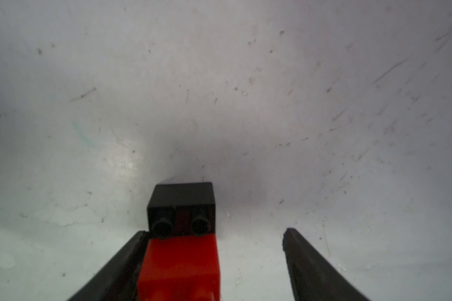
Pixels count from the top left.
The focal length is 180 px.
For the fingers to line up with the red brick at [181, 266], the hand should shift 0.014 meters to the left.
